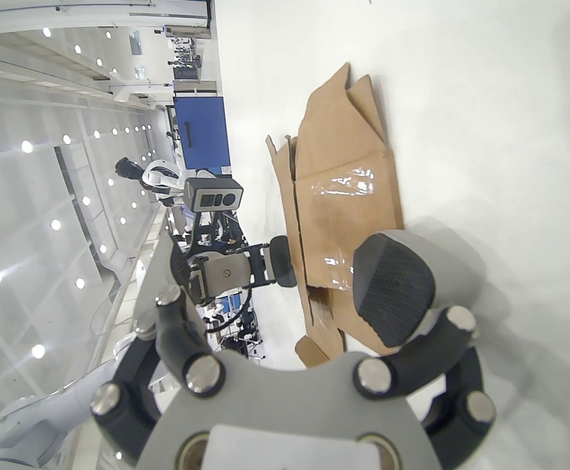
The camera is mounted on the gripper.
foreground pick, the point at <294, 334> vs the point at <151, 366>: the point at <151, 366>
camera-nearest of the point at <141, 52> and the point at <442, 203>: the point at <442, 203>
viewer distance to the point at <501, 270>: 71mm
